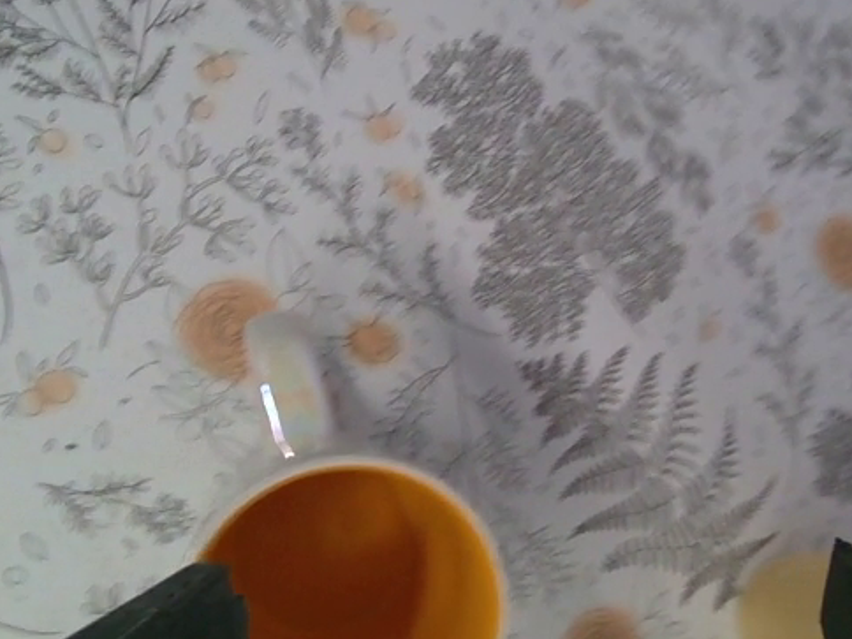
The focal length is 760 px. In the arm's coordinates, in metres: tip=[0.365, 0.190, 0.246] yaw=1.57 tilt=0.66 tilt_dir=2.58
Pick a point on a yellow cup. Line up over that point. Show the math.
Yellow cup: pixel (789, 625)
Going straight down, the gripper lands at: (345, 473)
Offset right in the image ≈ 0.181 m
Offset up in the image ≈ -0.068 m
Image right, in the arm's axes = (cos(yaw), sin(yaw)) = (cos(1.57), sin(1.57)) = (0.001, 1.000)
Image up, in the arm's axes = (-sin(yaw), cos(yaw)) = (-1.000, 0.001)
Move = offset right × image right + offset up × image up = 0.181 × (0.001, 1.000) + (-0.068) × (-1.000, 0.001) = (0.068, 0.181) m
Target = tip + move = (0.365, 0.190) + (0.068, 0.181) = (0.433, 0.371) m
Distance to move = √(0.068² + 0.181²) = 0.193 m
Lined up to begin with (within 0.02 m)? 0.193 ≥ 0.02, so no
